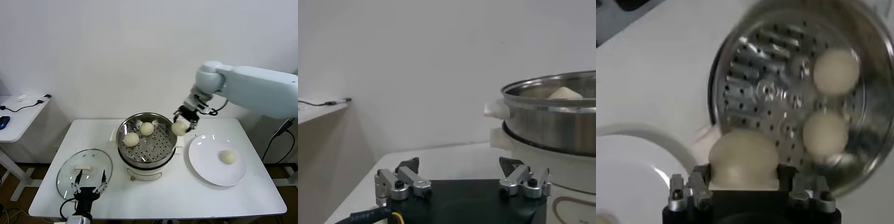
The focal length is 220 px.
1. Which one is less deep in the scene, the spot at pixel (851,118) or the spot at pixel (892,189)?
spot at pixel (851,118)
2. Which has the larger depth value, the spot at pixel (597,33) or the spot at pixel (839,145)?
spot at pixel (597,33)
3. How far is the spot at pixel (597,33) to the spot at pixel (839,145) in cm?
96.1
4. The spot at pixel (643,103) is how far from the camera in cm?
45.3
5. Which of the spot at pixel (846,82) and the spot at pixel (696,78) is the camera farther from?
spot at pixel (696,78)
